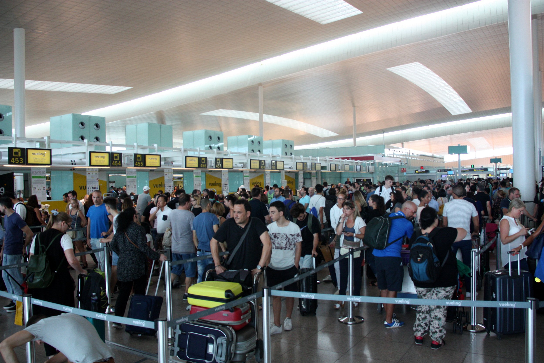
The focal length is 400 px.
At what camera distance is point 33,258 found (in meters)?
4.32

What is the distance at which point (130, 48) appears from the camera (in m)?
17.4

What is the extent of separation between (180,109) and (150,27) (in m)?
15.2

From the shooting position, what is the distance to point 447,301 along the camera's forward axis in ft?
10.8

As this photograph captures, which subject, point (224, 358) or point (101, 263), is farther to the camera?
point (101, 263)

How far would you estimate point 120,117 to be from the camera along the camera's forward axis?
3247cm

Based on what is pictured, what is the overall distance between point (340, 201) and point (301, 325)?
2.46m

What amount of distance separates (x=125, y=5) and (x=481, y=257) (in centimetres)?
1294

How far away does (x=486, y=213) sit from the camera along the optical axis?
11867mm

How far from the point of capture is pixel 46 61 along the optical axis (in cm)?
1772

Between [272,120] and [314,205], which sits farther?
[272,120]

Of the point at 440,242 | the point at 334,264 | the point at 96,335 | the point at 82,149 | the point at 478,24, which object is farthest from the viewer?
the point at 478,24

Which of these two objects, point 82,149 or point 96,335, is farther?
point 82,149

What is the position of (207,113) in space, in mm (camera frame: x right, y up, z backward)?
(-5314, 5612, -32969)

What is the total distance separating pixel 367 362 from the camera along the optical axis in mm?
4086

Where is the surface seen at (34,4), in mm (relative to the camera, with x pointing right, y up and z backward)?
(-7375, 5496, -12367)

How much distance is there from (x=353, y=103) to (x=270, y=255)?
30.1 meters

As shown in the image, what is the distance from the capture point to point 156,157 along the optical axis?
12164 mm

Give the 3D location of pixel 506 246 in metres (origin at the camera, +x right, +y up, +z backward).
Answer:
(3.31, -0.92, -5.60)

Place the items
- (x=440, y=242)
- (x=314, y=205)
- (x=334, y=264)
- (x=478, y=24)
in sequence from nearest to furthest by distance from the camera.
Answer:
(x=440, y=242), (x=334, y=264), (x=314, y=205), (x=478, y=24)

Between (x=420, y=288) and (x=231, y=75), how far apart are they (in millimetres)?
22625

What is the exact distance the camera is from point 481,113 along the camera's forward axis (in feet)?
134

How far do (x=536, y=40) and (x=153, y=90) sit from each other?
20684mm
